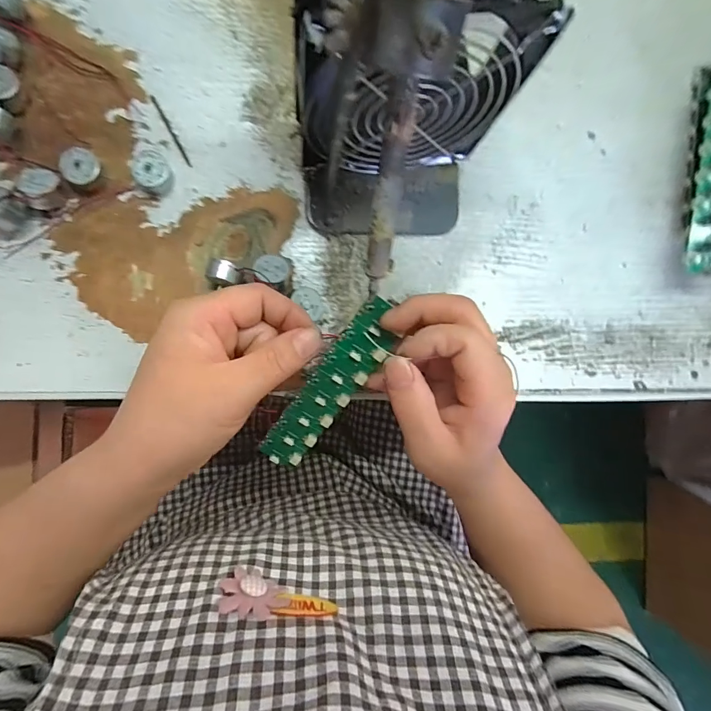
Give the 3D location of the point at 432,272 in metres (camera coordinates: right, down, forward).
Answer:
(0.055, -0.059, 0.295)

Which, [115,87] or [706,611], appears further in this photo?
[706,611]

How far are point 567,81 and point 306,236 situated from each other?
235mm

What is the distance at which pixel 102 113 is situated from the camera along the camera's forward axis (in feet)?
0.89

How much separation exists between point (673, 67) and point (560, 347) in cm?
23.8

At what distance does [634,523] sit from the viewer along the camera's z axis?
0.96 metres

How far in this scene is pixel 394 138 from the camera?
0.16 m

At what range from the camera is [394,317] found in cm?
22.4

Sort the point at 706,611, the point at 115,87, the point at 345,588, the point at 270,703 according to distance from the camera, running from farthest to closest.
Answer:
the point at 706,611, the point at 115,87, the point at 345,588, the point at 270,703

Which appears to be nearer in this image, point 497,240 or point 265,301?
point 265,301

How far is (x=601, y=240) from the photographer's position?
0.32 metres

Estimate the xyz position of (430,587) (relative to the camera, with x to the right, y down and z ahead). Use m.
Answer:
(0.044, 0.138, 0.224)

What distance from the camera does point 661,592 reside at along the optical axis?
1190 mm

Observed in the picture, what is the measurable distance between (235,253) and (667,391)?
1.132ft

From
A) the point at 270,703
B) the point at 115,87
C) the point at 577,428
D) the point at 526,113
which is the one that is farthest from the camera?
the point at 577,428

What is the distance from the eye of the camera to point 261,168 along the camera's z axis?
281 millimetres

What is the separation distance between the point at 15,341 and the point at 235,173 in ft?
0.61

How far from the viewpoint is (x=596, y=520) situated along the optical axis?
3.149 ft

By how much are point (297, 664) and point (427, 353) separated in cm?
16.5

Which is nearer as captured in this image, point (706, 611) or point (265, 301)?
point (265, 301)

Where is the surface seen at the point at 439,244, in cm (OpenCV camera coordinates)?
(6.1, -8.0, 29.7)

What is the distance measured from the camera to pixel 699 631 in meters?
1.08

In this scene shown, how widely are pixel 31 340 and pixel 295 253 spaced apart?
0.610ft
